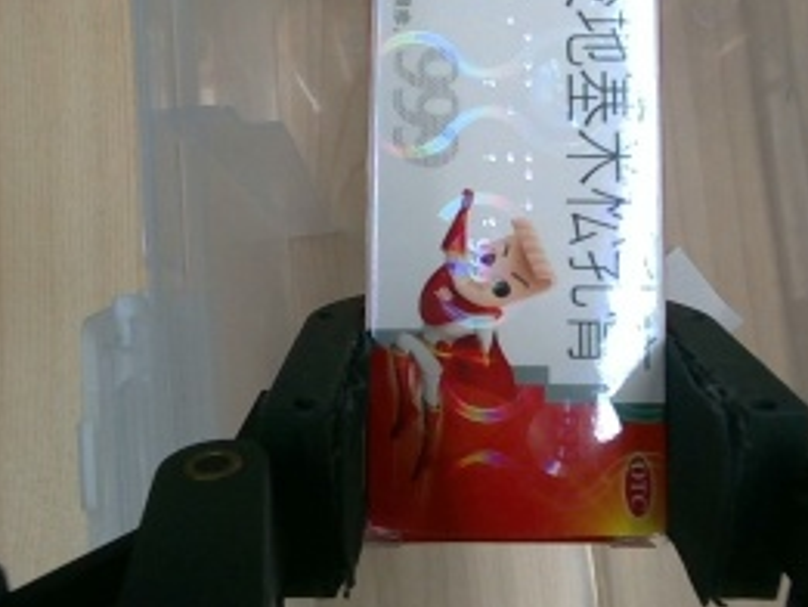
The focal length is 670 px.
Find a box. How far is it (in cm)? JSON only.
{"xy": [515, 243], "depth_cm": 9.2}
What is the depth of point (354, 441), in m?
0.084
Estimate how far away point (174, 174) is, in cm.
21.2
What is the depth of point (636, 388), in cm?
9.0
